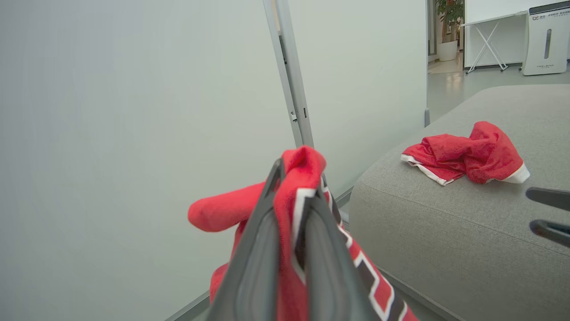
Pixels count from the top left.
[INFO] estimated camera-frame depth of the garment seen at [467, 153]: 40 cm
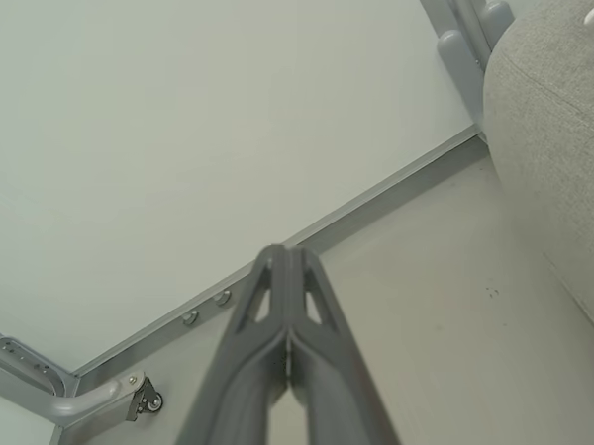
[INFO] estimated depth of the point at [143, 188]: 75 cm
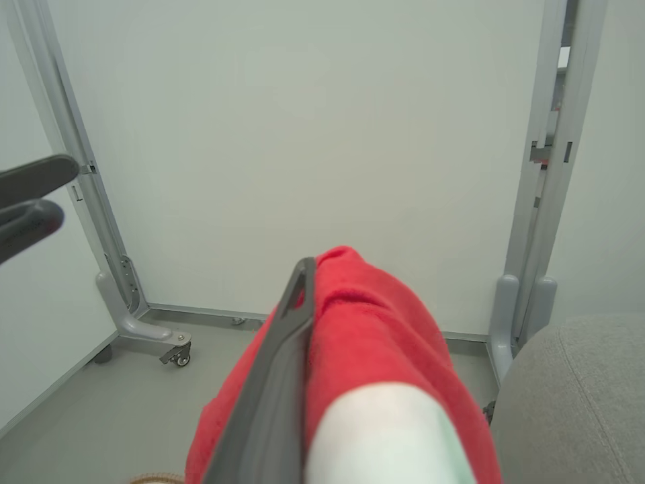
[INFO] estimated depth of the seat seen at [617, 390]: 29 cm
